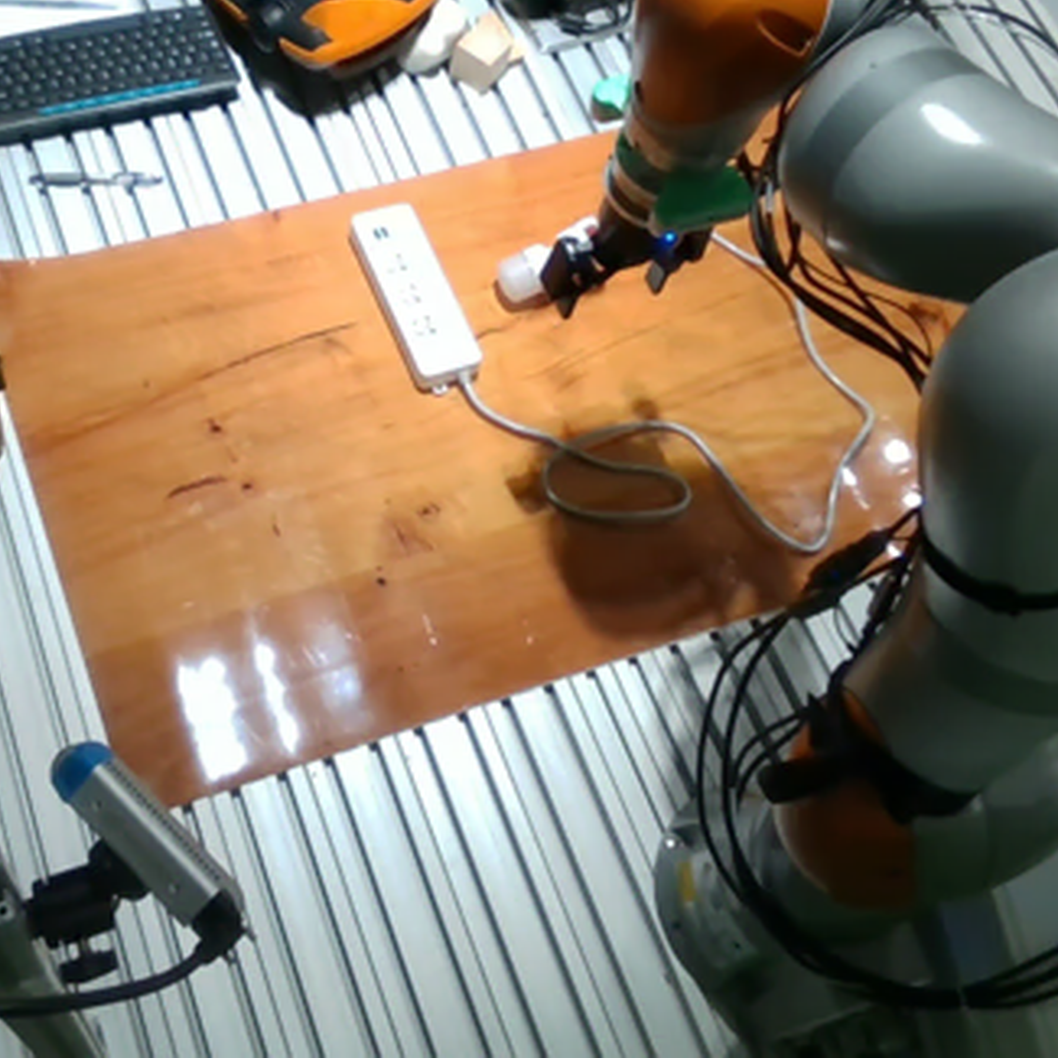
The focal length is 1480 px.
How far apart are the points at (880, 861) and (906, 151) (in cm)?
44.4
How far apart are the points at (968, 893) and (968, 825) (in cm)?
6.5
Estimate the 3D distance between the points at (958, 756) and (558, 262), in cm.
53.9
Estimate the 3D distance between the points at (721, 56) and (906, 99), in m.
0.170
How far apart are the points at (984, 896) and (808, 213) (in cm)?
46.0
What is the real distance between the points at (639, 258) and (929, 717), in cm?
51.7
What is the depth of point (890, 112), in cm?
83.7
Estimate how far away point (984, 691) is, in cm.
86.1
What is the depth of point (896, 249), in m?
0.846
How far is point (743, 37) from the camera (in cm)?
96.2
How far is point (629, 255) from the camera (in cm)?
124.6
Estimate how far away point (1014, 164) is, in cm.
80.8
